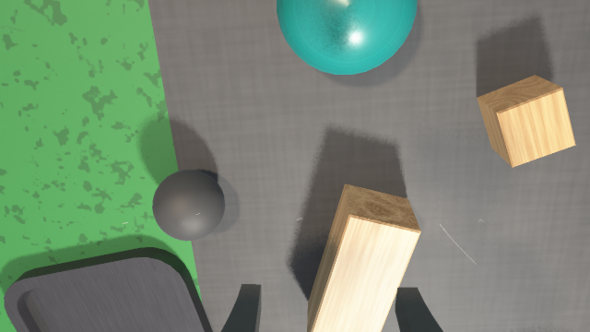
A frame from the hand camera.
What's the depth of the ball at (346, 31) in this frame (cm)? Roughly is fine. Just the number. 17
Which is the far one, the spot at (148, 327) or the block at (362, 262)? spot at (148, 327)
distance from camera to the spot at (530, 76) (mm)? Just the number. 224
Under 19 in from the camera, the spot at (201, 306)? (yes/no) yes
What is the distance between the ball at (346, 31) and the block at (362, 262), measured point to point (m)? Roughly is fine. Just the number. 0.11
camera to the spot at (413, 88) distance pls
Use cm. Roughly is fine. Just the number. 23
